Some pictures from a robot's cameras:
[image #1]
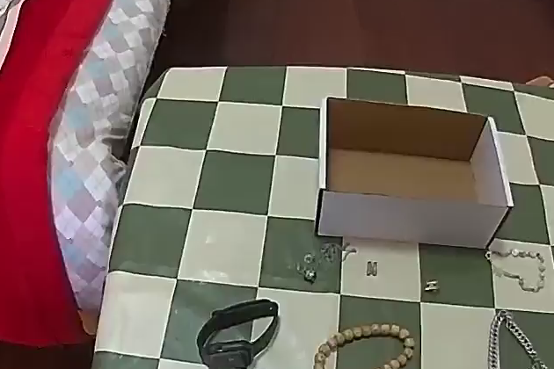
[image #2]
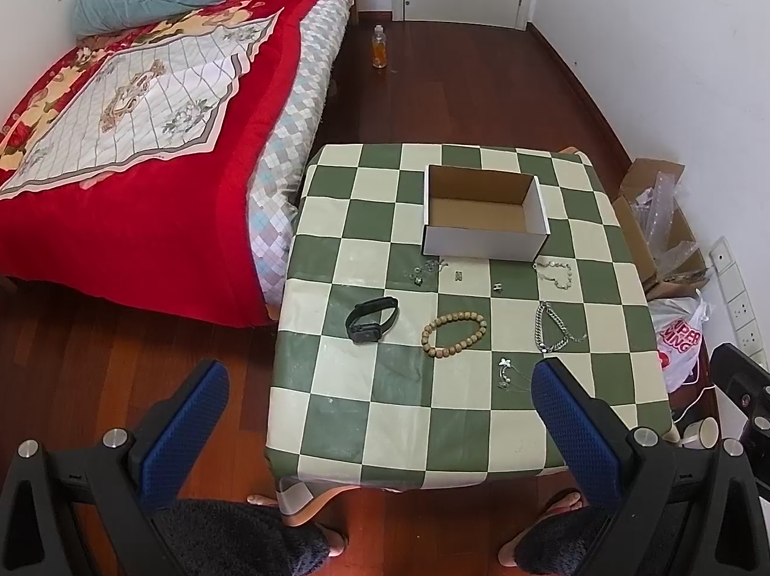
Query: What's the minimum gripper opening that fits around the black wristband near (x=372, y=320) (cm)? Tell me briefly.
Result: It measures about 7.4 centimetres.
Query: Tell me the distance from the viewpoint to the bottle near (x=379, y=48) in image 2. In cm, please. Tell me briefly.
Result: Its depth is about 160.9 centimetres.
